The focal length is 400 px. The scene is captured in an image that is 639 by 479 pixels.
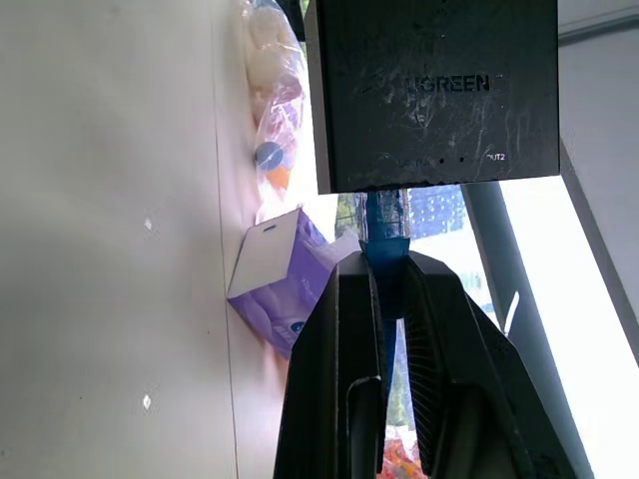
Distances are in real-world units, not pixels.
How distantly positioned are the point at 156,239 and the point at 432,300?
188mm

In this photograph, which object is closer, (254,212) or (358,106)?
(358,106)

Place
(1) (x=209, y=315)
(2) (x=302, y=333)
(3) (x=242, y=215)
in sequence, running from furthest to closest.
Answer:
(3) (x=242, y=215) > (1) (x=209, y=315) > (2) (x=302, y=333)

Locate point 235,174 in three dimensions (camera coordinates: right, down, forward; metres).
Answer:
(-0.075, -0.062, 0.372)

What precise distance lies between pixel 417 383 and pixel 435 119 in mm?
50

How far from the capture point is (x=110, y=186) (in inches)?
7.54

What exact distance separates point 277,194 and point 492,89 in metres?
0.372

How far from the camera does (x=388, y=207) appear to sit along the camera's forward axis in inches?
3.40

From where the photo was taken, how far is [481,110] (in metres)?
0.077

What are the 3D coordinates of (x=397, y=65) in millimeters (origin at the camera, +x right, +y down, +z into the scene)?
(16, -34, 76)

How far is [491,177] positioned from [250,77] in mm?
427

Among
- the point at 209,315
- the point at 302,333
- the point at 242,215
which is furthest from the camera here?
the point at 242,215

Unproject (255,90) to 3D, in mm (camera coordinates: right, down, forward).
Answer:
(-68, -171, 451)

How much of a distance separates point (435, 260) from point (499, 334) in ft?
0.074

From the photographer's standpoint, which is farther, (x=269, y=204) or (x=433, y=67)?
(x=269, y=204)

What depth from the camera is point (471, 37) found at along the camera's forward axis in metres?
0.076

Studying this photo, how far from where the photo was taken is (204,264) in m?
0.273

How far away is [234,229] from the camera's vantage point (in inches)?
13.30

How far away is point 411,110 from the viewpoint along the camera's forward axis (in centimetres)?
7.6

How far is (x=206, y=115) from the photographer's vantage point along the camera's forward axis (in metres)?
0.337

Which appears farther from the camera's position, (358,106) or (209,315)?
(209,315)

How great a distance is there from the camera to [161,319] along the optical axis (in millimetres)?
206

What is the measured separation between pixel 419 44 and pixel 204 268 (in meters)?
0.226
